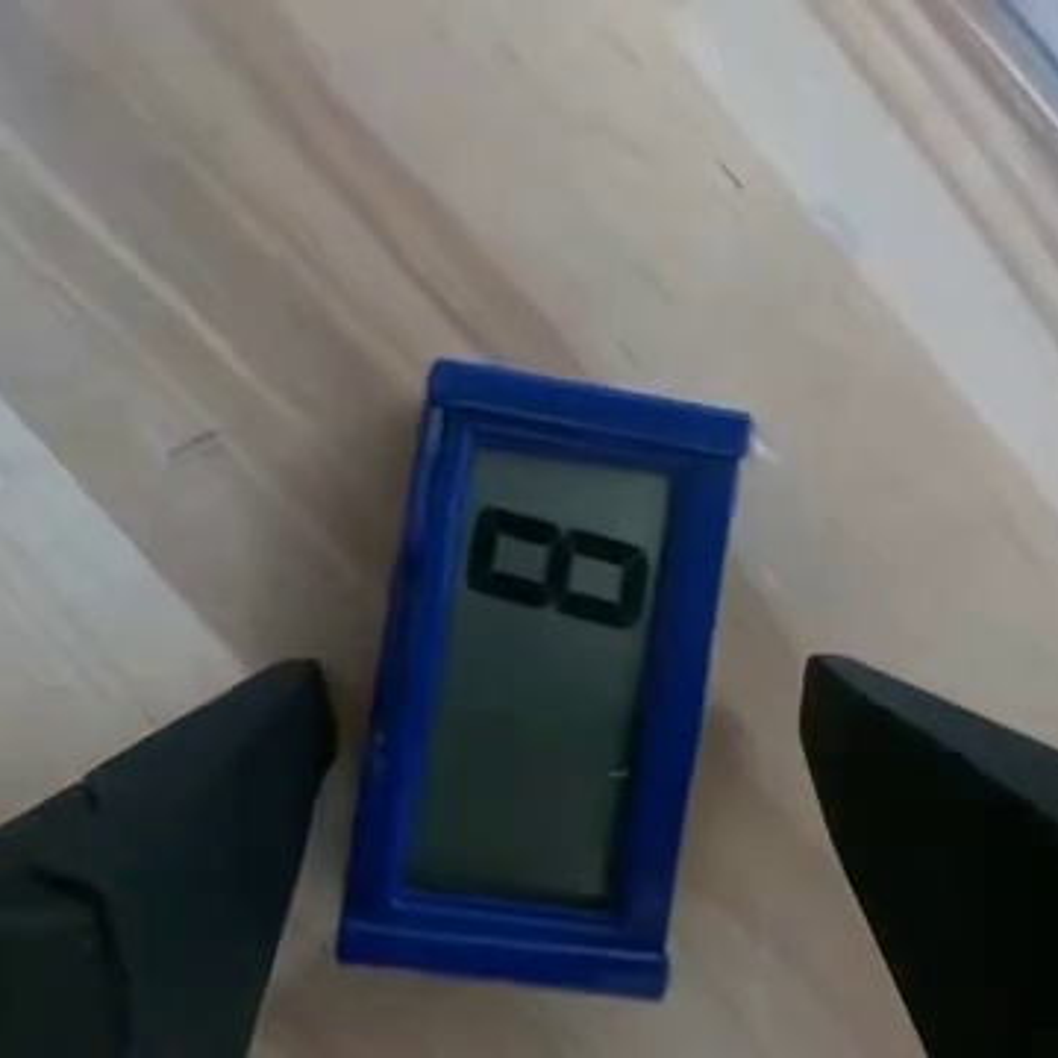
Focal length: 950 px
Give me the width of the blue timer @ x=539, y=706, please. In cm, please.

Maybe 3.3 cm.

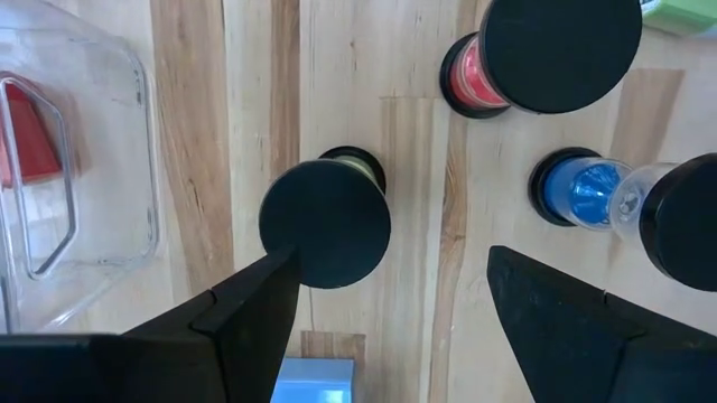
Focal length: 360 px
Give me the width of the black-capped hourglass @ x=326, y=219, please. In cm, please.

Maybe 4.6 cm.

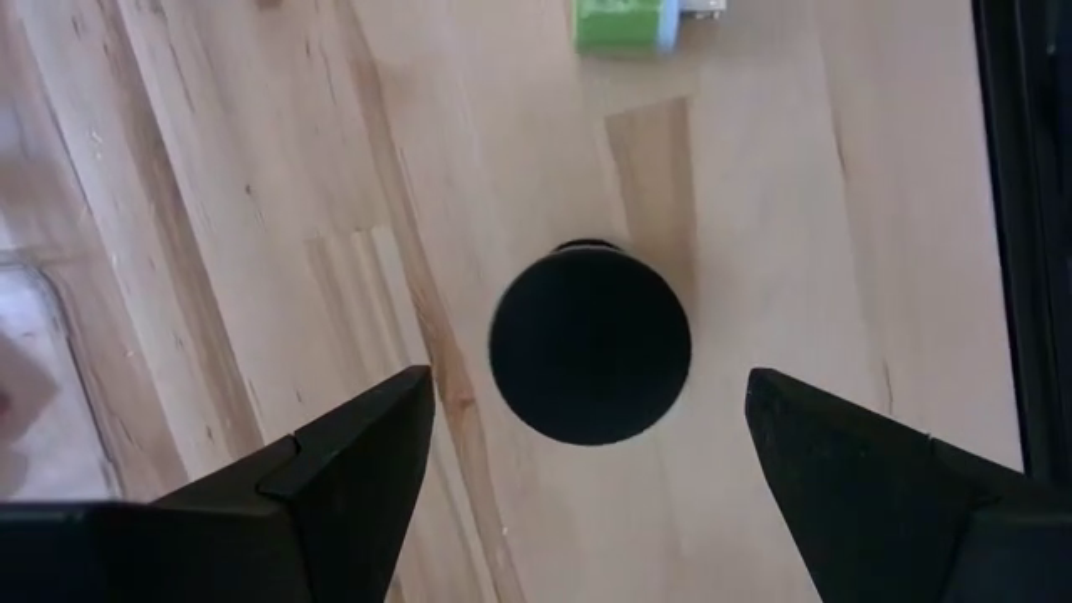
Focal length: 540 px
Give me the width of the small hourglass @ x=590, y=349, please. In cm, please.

Maybe 4.6 cm.

